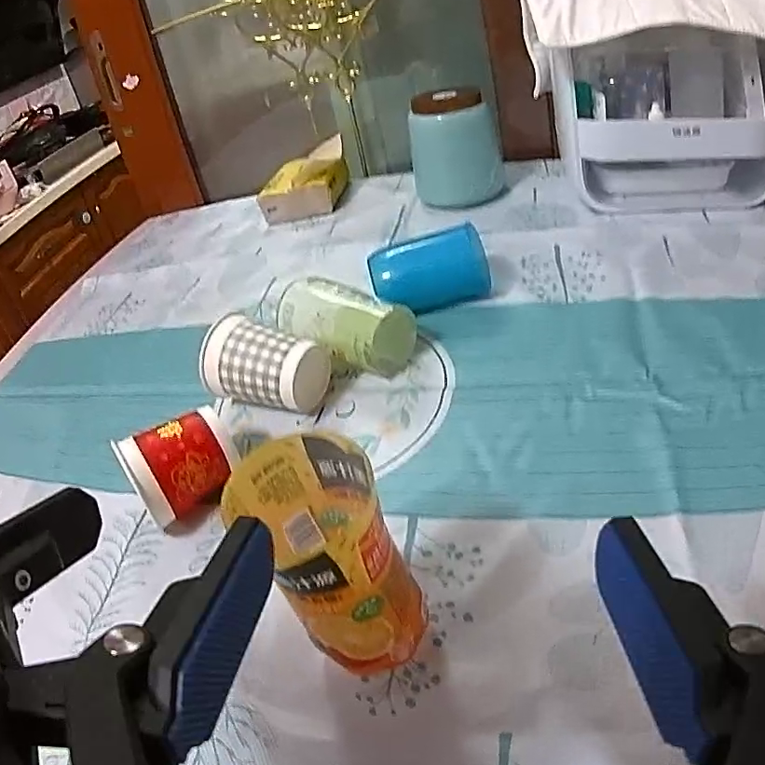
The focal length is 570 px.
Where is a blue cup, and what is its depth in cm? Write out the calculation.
Location: (440, 268)
Edge pixels: (419, 237), (440, 307)
Apparent size = √((440 − 419)² + (307 − 237)²) = 73 px
True size ≈ 6.6 cm
Distance from the camera = focal length × true size / apparent size = 570 × 6.6 / 73 = 51.5 cm
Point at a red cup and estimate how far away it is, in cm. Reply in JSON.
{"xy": [181, 462], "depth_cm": 35.1}
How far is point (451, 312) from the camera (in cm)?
51.3
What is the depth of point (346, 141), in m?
0.843
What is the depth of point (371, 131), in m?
0.834
